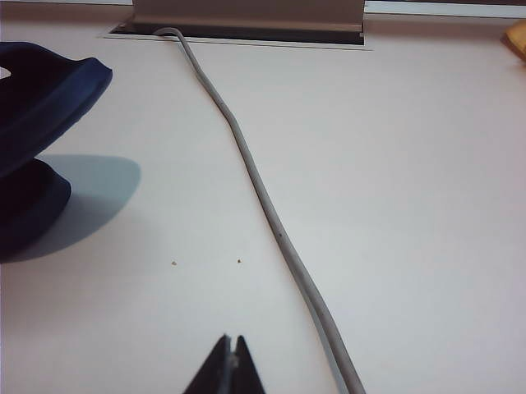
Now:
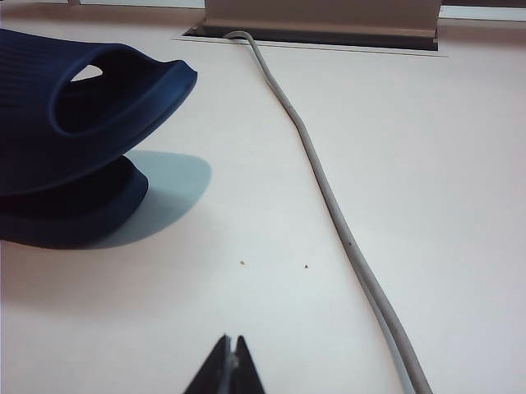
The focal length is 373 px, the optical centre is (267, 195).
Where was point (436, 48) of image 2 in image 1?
[362, 42]
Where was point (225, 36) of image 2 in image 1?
[154, 33]
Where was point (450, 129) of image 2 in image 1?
[375, 119]
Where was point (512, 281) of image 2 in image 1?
[430, 258]
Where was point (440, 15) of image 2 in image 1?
[366, 10]
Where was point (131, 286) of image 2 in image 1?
[54, 298]
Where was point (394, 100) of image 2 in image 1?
[323, 93]
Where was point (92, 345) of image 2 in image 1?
[14, 362]
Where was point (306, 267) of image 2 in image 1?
[239, 261]
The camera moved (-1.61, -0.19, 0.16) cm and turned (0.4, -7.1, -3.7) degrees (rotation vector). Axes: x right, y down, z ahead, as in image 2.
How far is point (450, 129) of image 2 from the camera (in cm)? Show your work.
In image 1: (375, 119)
Lens distortion: small
Without the rotation = (375, 119) rotated by (-0.4, 7.1, 3.7) degrees = (432, 127)
Parallax in x = 432 − 450 = -18 px
Pixels from centre = 432 − 267 = 165 px
Depth = (focal length × move right − pixels from centre × move ahead) ÷ parallax = (373 × (-1.61) − 165 × 0.16) ÷ (-18) = (-600.53 − 26.4) ÷ (-18) = -626.93 ÷ (-18) = 34.8 cm
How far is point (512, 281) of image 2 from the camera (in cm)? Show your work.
In image 1: (430, 258)
Lens distortion: small
Without the rotation = (430, 258) rotated by (-0.4, 7.1, 3.7) degrees = (484, 278)
Parallax in x = 484 − 512 = -28 px
Pixels from centre = 484 − 267 = 217 px
Depth = (focal length × move right − pixels from centre × move ahead) ÷ parallax = (373 × (-1.61) − 217 × 0.16) ÷ (-28) = (-600.53 − 34.72) ÷ (-28) = -635.25 ÷ (-28) = 22.7 cm
